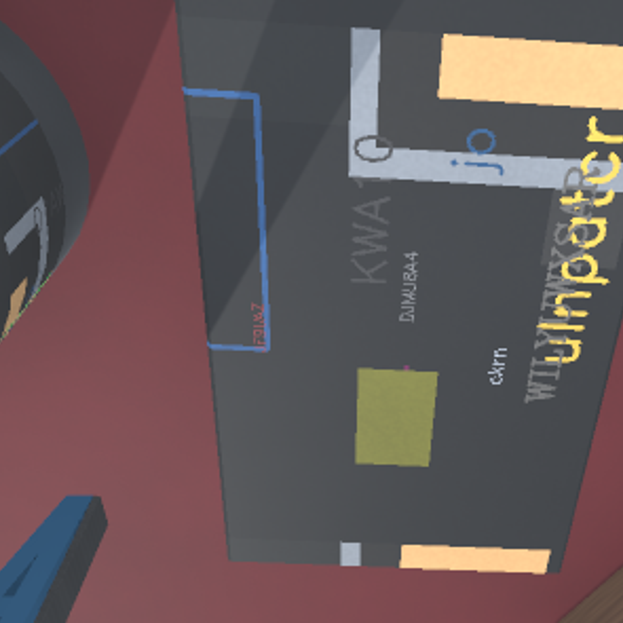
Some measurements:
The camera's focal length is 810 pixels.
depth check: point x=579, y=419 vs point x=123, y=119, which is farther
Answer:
point x=123, y=119
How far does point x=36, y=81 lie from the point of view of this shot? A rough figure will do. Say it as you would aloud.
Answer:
sixteen centimetres
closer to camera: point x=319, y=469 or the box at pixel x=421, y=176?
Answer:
the box at pixel x=421, y=176
